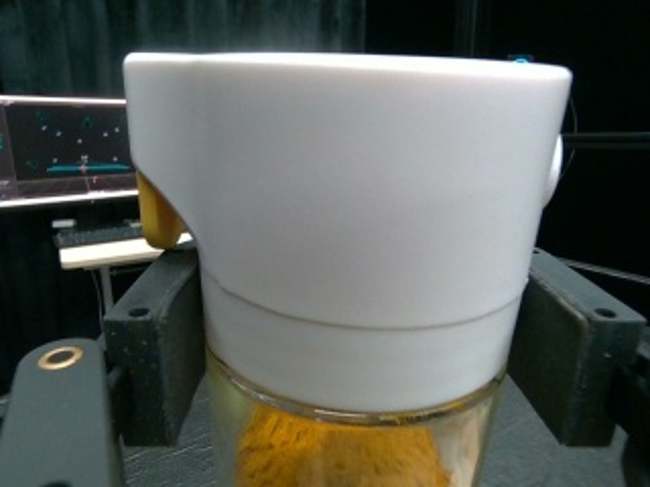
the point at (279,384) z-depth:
0.07 metres
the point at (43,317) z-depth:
1.59 metres
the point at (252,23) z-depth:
1.86 metres
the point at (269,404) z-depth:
0.07 metres
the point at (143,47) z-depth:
1.62 metres
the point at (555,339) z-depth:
0.08 metres
